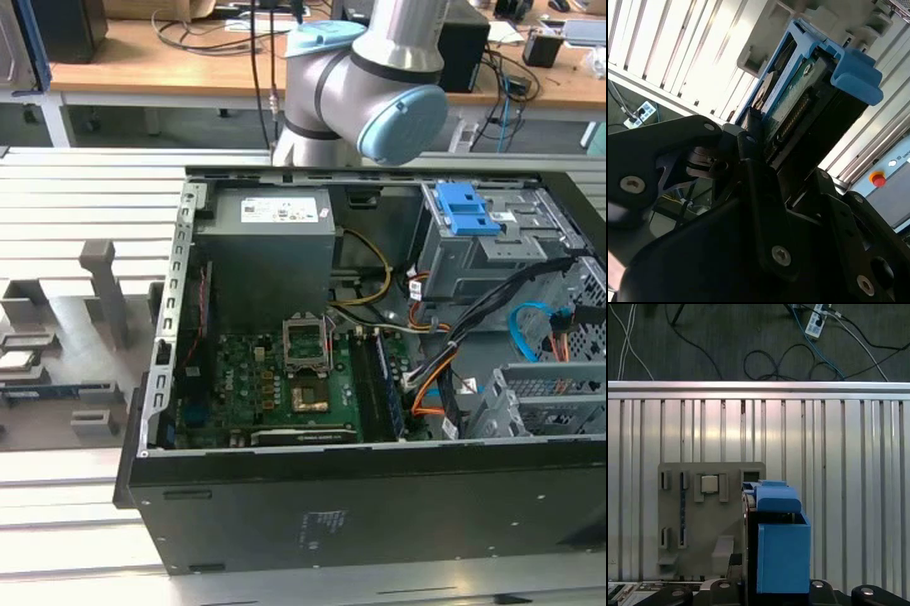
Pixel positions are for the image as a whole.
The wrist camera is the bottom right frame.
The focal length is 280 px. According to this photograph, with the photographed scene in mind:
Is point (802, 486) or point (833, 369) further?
point (833, 369)

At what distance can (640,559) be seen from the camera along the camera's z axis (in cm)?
52.2

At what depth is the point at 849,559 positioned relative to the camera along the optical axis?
0.544m

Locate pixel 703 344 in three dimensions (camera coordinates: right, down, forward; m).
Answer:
(-0.283, -0.561, 1.396)

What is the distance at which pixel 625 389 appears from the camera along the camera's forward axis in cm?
53.6

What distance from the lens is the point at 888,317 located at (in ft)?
4.778

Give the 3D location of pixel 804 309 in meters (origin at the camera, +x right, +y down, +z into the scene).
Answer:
(0.228, -0.730, 1.393)

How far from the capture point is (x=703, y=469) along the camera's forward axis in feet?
1.727

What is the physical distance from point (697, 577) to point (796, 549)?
0.480 meters

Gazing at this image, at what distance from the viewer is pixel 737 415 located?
1.796 ft

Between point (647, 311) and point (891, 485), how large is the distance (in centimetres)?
143.2

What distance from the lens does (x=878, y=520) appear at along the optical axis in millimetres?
553

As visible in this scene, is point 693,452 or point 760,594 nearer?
point 760,594

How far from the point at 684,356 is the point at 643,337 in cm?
23.2

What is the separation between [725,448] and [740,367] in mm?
959

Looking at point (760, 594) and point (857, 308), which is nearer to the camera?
point (760, 594)

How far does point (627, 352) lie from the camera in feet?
4.546

